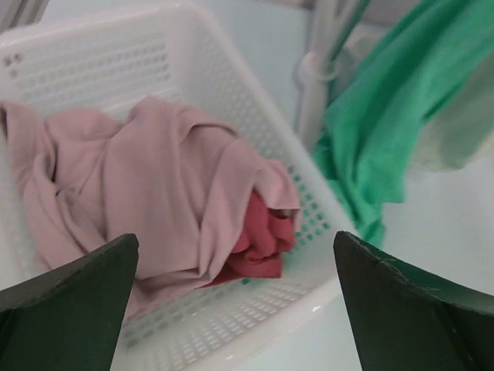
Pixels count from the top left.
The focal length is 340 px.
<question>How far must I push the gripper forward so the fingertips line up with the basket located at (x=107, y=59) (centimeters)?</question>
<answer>Approximately 27.0cm.</answer>
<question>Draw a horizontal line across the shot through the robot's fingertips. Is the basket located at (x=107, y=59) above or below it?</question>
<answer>Above.</answer>
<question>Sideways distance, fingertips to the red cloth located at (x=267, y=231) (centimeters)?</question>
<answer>Right: 2.8cm.</answer>
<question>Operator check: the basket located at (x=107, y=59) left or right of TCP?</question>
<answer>Left.</answer>
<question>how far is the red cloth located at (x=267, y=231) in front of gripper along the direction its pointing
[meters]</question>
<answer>Approximately 0.092m.</answer>
